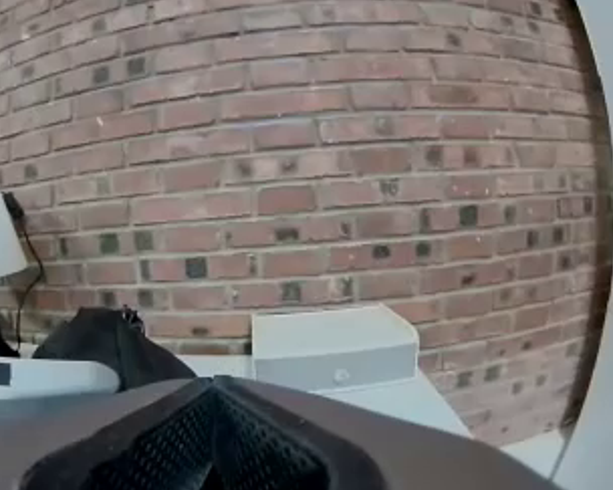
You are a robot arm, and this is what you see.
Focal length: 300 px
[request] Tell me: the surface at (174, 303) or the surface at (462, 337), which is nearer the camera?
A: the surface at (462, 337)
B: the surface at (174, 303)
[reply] B
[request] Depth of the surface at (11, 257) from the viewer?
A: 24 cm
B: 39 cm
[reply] B
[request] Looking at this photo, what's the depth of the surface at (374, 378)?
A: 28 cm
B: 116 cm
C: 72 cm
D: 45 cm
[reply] D
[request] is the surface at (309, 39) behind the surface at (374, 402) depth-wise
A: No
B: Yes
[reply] B
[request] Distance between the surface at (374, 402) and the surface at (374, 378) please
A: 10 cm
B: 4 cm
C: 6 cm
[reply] B
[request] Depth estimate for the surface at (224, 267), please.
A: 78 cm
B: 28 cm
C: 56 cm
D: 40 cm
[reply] C
